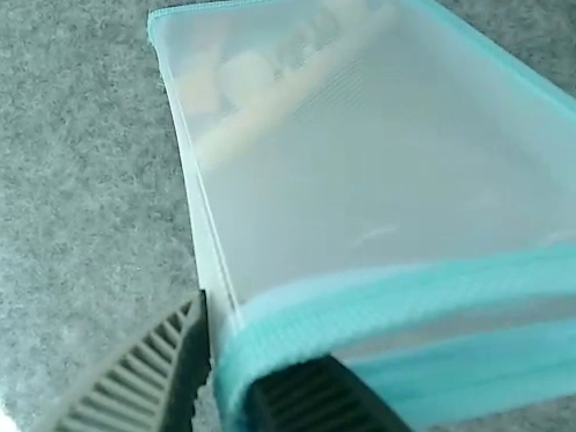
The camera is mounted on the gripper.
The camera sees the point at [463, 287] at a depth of 11 cm.
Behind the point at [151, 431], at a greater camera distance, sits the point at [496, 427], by 17 cm.
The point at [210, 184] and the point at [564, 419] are 20 cm apart.
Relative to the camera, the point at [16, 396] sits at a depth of 24 cm.
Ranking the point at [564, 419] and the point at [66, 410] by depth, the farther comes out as the point at [564, 419].
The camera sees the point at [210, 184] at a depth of 21 cm.
